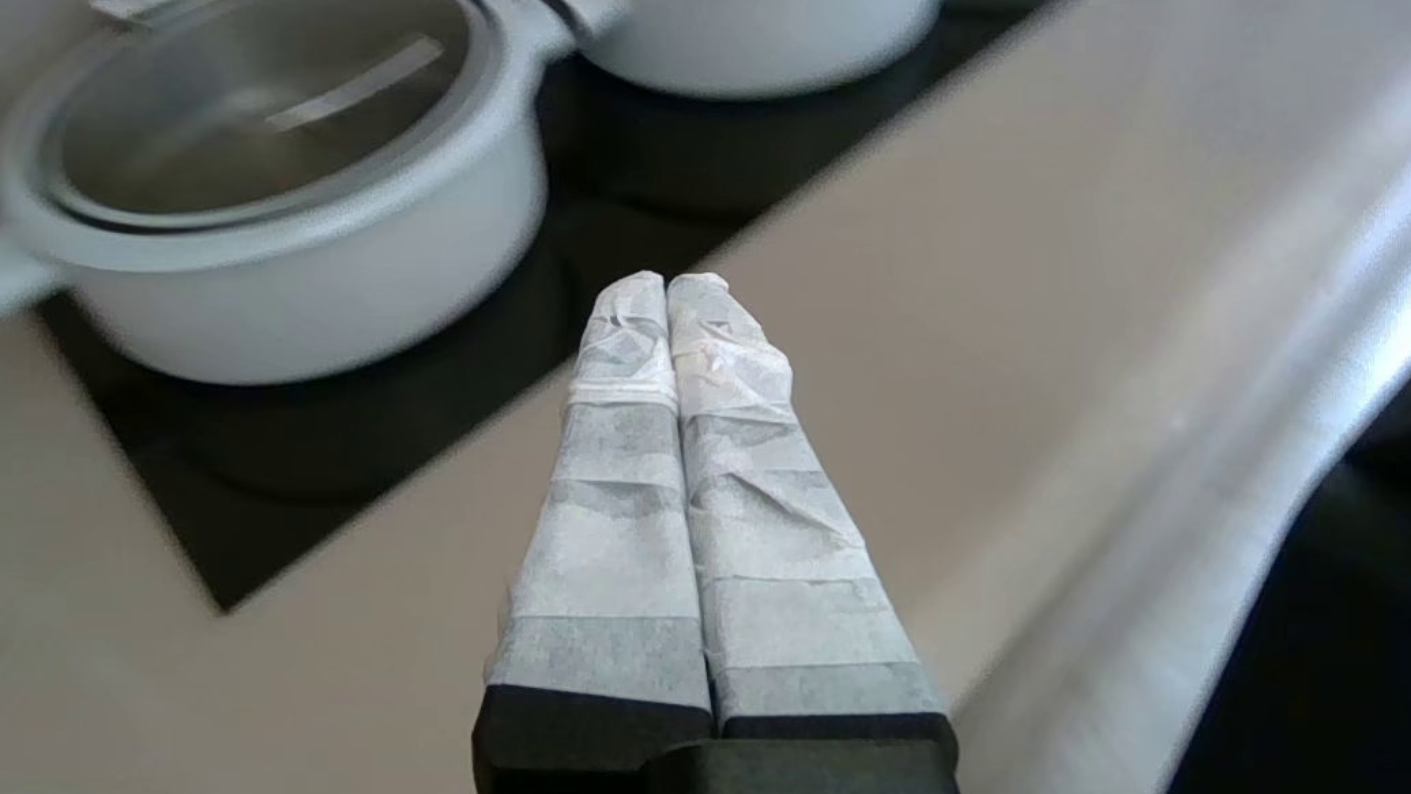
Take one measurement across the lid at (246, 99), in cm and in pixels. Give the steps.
Real span ≈ 27.7 cm
Endpoints: (40, 154), (488, 36)
Span in the image = √((488 − 40)² + (154 − 36)²) = 463 px
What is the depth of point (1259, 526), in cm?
43.1
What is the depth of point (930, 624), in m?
0.416
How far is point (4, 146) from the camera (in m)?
0.526
